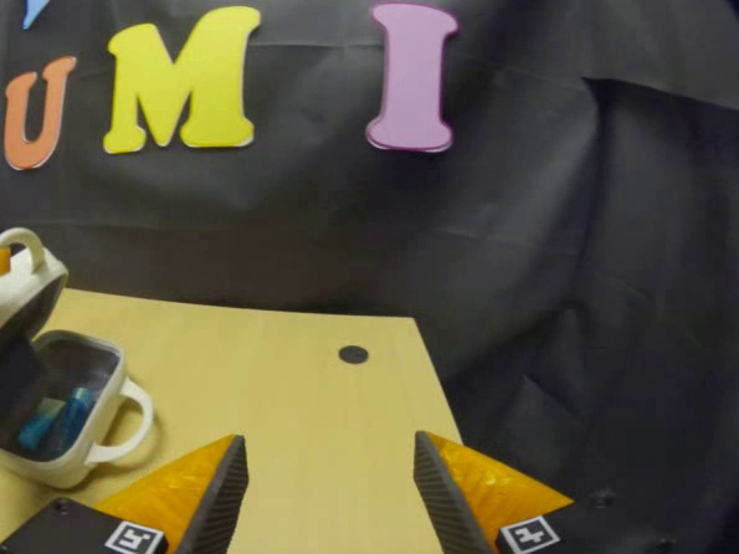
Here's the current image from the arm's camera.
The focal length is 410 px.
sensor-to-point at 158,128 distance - 69.6 cm
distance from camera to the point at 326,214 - 80.6 cm
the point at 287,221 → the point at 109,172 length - 41.1 cm
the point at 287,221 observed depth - 80.2 cm
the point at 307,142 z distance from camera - 74.2 cm
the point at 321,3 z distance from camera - 63.4 cm
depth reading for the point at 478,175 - 81.1 cm
